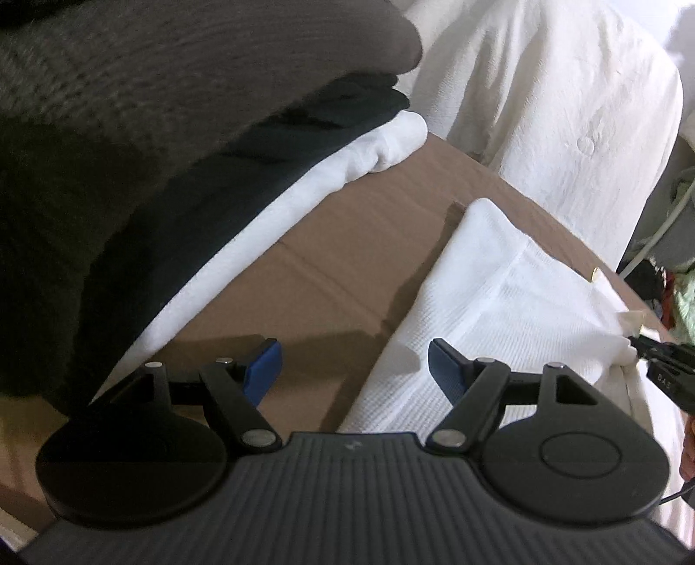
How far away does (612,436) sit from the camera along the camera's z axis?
0.05m

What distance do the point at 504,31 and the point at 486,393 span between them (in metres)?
0.77

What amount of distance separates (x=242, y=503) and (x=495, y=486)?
4.7cm

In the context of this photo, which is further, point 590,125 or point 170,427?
point 590,125

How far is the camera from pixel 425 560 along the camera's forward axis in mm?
35

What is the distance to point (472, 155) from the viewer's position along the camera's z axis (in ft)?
2.10

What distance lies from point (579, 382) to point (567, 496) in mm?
51

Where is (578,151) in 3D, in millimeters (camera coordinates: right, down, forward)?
(489, -294, 531)

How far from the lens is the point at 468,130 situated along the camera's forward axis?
0.63 metres

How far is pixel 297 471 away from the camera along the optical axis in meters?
0.06

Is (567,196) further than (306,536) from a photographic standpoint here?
Yes

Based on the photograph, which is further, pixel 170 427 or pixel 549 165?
pixel 549 165

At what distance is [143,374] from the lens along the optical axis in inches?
3.33

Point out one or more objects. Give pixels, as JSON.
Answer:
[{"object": "brown table", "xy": [330, 261]}, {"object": "white garment", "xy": [512, 304]}]

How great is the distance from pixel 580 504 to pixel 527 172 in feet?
2.23

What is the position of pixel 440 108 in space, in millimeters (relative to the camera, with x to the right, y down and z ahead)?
(199, -408, 643)

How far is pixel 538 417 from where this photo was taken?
0.07 meters

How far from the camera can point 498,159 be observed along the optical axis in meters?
0.59
